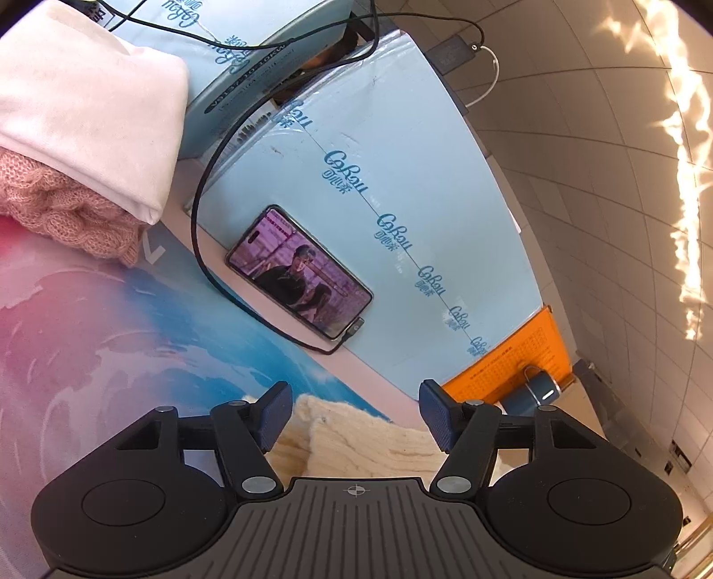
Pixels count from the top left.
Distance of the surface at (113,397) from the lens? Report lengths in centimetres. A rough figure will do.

12 cm

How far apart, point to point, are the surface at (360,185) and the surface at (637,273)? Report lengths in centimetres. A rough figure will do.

343 cm

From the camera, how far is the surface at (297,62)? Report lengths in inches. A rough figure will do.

14 in

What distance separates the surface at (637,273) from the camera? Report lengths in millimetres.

2375 mm

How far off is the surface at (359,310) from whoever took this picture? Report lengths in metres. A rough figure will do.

0.39 m

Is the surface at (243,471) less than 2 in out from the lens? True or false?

false

